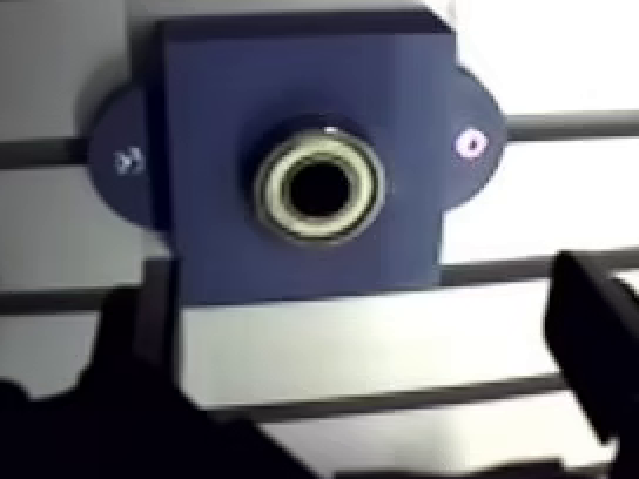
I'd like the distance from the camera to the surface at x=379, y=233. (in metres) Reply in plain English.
In this image, the depth of the surface at x=379, y=233 is roughly 0.25 m.
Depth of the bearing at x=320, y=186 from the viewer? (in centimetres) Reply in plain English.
The distance between the lens and the bearing at x=320, y=186 is 23 cm.
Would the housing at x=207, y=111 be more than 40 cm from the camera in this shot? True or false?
false
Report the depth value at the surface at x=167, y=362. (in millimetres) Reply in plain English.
Seen from the camera, the surface at x=167, y=362 lies at a depth of 134 mm.
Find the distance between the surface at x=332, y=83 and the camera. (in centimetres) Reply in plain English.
Measured from the camera, the surface at x=332, y=83 is 23 cm away.
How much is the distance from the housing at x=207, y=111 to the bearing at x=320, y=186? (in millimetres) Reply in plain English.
Measured in 3D, the distance from the housing at x=207, y=111 to the bearing at x=320, y=186 is 35 mm.
